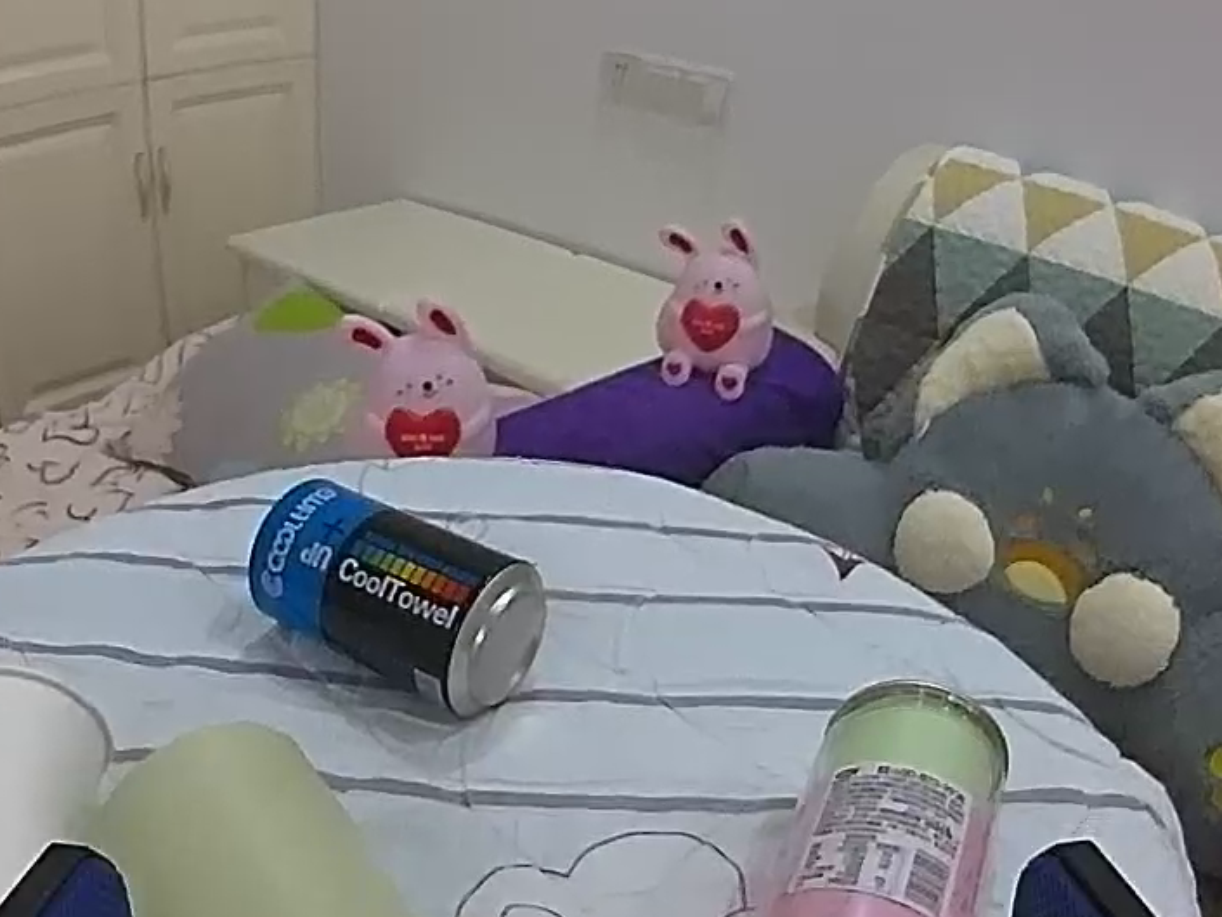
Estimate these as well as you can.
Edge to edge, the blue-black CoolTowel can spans 2.4 in.
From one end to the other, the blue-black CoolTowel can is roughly 4.9 in.
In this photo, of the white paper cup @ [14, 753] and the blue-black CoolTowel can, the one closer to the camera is the white paper cup.
